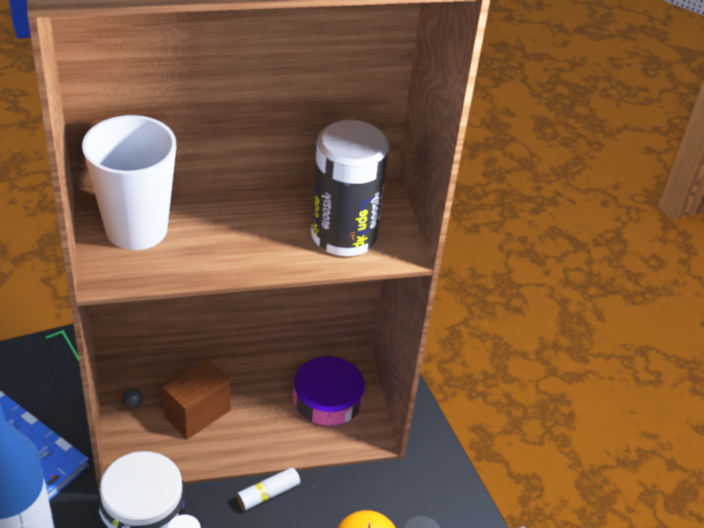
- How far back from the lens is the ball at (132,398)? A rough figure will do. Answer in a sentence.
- The camera is 130 cm from the ball at (132,398).
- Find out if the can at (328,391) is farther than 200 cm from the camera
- Nope
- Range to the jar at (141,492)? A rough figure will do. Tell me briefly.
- Close to 112 cm.
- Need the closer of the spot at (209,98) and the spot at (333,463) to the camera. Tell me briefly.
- Should be the spot at (209,98).
